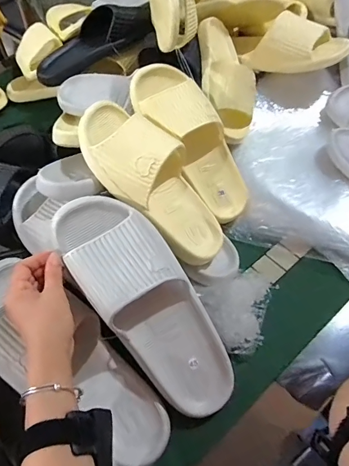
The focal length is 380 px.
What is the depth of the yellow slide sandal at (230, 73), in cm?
65.7
